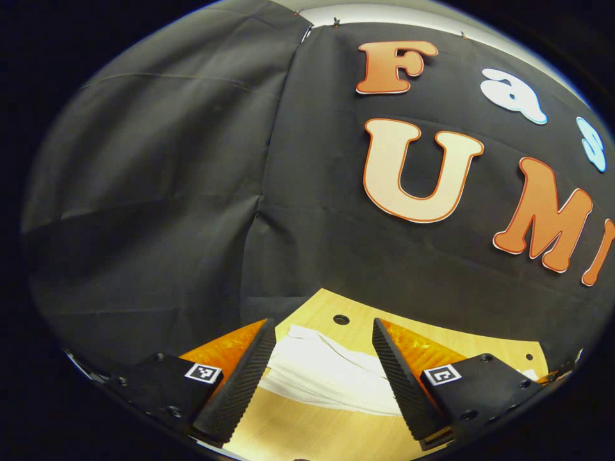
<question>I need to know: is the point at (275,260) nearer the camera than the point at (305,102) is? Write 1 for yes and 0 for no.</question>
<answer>0</answer>
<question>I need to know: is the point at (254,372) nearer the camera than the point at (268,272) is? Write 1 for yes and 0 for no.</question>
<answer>1</answer>
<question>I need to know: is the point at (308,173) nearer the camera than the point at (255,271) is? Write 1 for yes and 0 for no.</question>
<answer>1</answer>
